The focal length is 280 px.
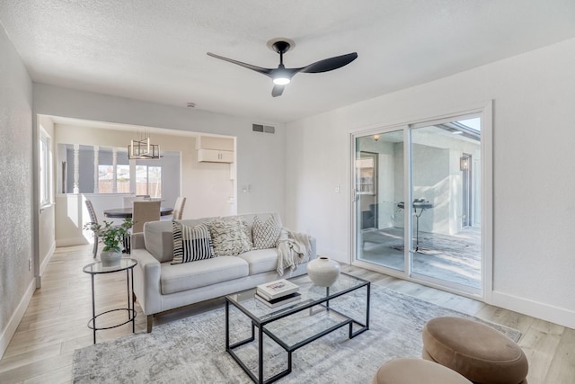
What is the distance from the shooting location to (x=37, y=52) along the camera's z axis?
2684 millimetres

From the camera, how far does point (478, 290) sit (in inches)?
124

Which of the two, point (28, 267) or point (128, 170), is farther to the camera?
point (128, 170)

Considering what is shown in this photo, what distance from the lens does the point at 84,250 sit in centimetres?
541

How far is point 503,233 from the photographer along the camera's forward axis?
291 centimetres

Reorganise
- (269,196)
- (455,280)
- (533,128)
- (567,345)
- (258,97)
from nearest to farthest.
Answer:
(567,345)
(533,128)
(455,280)
(258,97)
(269,196)

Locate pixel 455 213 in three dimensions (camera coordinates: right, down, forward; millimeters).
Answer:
(2097, 268, 3457)

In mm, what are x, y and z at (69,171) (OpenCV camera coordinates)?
(-4786, -454, 6102)

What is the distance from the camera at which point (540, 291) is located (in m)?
2.67

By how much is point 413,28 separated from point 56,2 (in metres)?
2.69

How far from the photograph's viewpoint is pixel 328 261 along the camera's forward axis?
7.87ft

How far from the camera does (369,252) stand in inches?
174

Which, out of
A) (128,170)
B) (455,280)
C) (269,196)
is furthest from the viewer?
(128,170)

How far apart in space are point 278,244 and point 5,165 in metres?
2.69

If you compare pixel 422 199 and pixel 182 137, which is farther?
pixel 182 137

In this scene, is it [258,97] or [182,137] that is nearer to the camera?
[258,97]

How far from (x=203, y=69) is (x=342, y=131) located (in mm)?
2421

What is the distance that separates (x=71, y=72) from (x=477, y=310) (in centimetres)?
509

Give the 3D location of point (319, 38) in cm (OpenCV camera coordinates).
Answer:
(28, -134, 242)

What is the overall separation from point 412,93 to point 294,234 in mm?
2439

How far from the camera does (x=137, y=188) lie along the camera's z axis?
7406mm

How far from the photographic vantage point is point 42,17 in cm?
214

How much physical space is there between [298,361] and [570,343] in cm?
222
